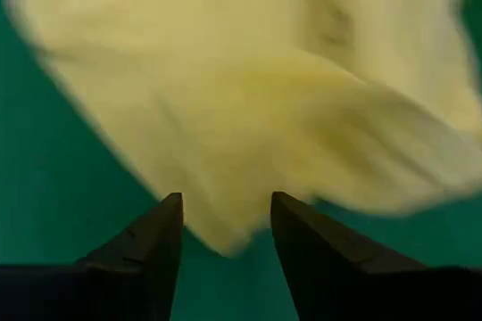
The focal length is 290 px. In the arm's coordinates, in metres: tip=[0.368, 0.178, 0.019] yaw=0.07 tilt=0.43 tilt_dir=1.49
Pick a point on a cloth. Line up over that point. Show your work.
Cloth: at (249, 98)
Spot straight below the gripper: (222, 205)
Error right in the image ≈ 0.014 m
Error up in the image ≈ 0.050 m
Image right, in the arm's axes = (cos(yaw), sin(yaw)) = (cos(0.07), sin(0.07)) = (0.998, 0.070)
Image up, in the arm's axes = (-sin(yaw), cos(yaw)) = (-0.070, 0.998)
Move = error right × image right + error up × image up = 0.014 × (0.998, 0.070) + 0.050 × (-0.070, 0.998) = (0.010, 0.051) m
Target = tip + move = (0.368, 0.178) + (0.010, 0.051) = (0.378, 0.229) m
Distance to move = √(0.010² + 0.051²) = 0.052 m
Already lined up (within 0.02 m)? 0.052 ≥ 0.02, so no
